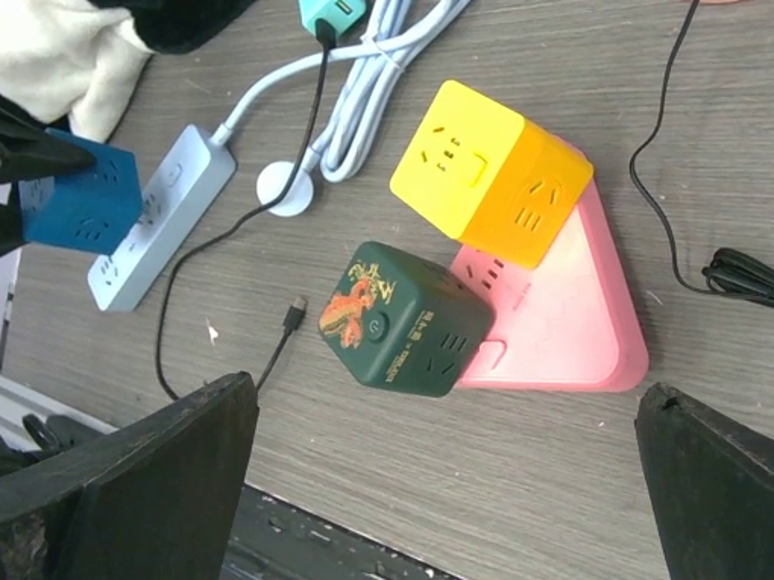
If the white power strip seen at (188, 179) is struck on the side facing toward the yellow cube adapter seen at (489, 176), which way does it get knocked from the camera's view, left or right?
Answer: left
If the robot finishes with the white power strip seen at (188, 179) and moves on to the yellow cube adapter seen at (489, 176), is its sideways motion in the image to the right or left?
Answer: right
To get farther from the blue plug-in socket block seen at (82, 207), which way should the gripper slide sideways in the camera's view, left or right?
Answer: right
